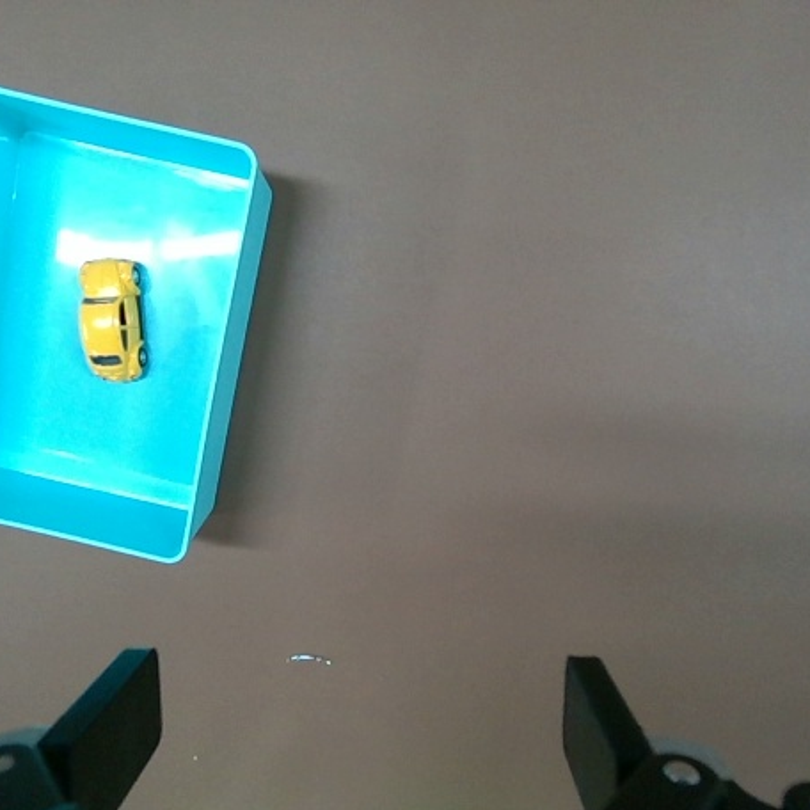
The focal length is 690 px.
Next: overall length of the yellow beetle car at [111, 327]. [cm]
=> ~10 cm.
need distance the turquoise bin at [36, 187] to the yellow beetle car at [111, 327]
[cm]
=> ~15 cm.
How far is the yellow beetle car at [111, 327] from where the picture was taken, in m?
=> ~0.57 m.
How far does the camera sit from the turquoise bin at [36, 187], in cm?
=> ~59 cm.
